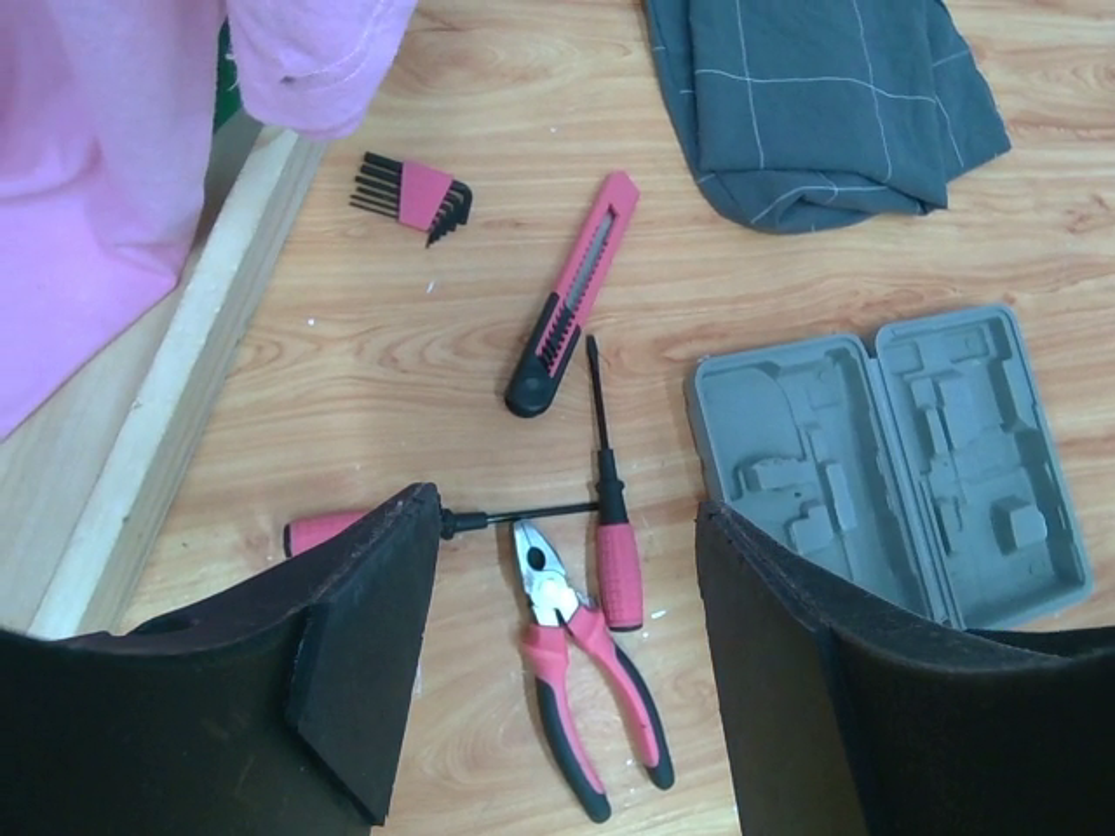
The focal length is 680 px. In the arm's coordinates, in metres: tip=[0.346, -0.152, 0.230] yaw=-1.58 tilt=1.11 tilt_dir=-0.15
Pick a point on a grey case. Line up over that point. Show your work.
Grey case: pixel (899, 465)
Where the gripper would land: (452, 544)
Error right in the image: about 0.265 m
Error up in the image: about 0.055 m
Image right, in the arm's axes = (cos(yaw), sin(yaw)) = (cos(-1.58), sin(-1.58)) = (-0.009, -1.000)
Image up, in the arm's axes = (-sin(yaw), cos(yaw)) = (1.000, -0.009)
Move = error right * image right + error up * image up = 0.265 * (-0.009, -1.000) + 0.055 * (1.000, -0.009) = (0.053, -0.265) m
New position = tip + move = (0.346, -0.152) + (0.053, -0.265) = (0.399, -0.417) m
Length of the move = sqrt(0.053^2 + (-0.265)^2) = 0.270 m
Lined up before the move (within 0.02 m)? 0.270 >= 0.02, so no
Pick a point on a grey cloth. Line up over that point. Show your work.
Grey cloth: pixel (823, 114)
Where the gripper would land: (452, 544)
Error right in the image: about 0.211 m
Error up in the image: about 0.275 m
Image right, in the arm's axes = (cos(yaw), sin(yaw)) = (cos(-1.58), sin(-1.58)) = (-0.009, -1.000)
Image up, in the arm's axes = (-sin(yaw), cos(yaw)) = (1.000, -0.009)
Move = error right * image right + error up * image up = 0.211 * (-0.009, -1.000) + 0.275 * (1.000, -0.009) = (0.273, -0.213) m
New position = tip + move = (0.346, -0.152) + (0.273, -0.213) = (0.619, -0.365) m
Length of the move = sqrt(0.273^2 + (-0.213)^2) = 0.346 m
Lined up before the move (within 0.02 m)? 0.346 >= 0.02, so no
